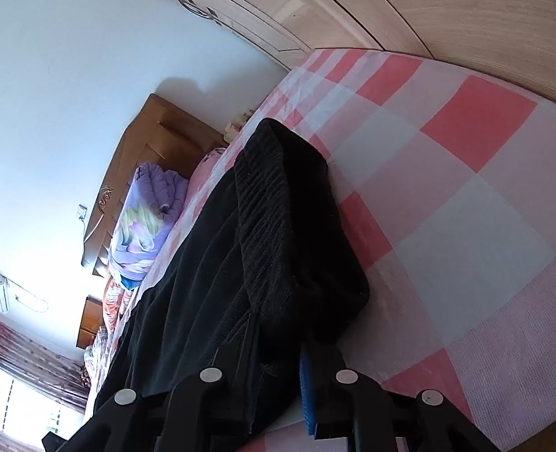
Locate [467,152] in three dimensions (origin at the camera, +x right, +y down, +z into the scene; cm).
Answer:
(9.6, -4.0, 11.5)

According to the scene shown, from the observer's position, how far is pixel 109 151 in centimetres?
176.9

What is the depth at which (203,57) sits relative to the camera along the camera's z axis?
59.51 inches

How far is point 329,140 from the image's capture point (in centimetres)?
23.5

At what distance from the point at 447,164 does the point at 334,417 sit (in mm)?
128

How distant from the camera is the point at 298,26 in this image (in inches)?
15.11

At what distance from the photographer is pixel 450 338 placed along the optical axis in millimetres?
84

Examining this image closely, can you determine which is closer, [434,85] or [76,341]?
[434,85]

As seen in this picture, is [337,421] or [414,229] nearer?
[337,421]

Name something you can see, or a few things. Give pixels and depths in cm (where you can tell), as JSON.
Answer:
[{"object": "curtained window", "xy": [17, 388]}, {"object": "brown headboard", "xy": [152, 149], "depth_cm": 168.4}, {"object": "bed", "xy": [480, 226], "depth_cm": 9.5}]

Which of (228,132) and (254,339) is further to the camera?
(228,132)

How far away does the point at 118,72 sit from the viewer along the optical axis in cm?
145.2

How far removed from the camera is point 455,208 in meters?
0.109

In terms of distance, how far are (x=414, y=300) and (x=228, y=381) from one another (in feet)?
0.269

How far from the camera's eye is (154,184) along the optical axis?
4.851 ft

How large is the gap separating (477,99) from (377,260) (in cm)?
11.6

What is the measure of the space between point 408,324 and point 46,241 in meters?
3.179

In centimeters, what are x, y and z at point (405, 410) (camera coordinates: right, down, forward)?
(3.6, 5.1, 5.9)
